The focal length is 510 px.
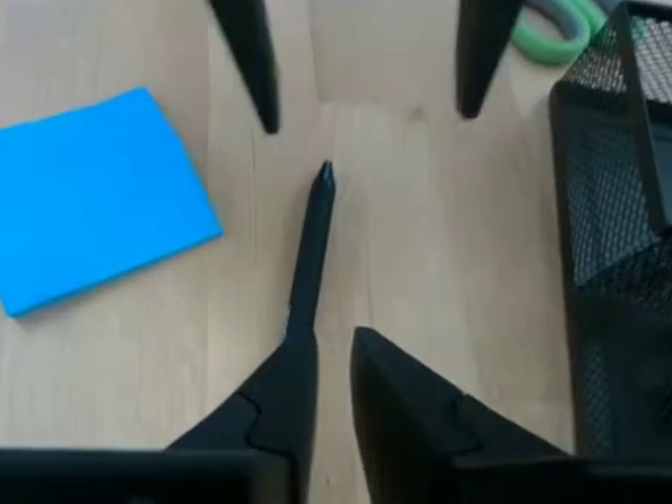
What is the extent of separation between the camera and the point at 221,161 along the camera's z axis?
20.2cm

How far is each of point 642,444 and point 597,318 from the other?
44 millimetres

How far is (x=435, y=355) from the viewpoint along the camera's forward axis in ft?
0.599

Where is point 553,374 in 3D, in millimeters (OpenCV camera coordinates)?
(77, 44, 189)

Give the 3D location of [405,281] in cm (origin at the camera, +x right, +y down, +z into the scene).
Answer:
(2.5, 1.1, 19.4)

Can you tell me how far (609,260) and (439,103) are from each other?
3.87 inches

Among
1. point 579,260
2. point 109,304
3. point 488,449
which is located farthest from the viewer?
point 579,260

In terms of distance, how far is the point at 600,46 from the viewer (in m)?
0.224

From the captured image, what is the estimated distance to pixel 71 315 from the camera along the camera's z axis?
162 mm

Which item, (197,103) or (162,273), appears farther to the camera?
(197,103)

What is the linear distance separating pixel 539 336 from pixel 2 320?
7.41 inches

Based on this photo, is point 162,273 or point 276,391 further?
point 162,273

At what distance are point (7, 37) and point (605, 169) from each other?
255mm

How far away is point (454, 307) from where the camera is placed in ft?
0.632

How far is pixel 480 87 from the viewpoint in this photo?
15.3cm

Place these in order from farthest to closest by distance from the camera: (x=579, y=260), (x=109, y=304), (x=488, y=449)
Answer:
(x=579, y=260) → (x=109, y=304) → (x=488, y=449)

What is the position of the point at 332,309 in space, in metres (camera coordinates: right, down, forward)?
(-0.002, 0.021, 0.183)

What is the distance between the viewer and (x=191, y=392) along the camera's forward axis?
16.0cm

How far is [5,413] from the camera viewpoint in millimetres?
145

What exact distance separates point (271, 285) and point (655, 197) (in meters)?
0.128

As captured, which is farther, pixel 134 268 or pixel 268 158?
pixel 268 158

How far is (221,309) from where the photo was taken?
0.174 metres

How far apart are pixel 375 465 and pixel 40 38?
0.227m
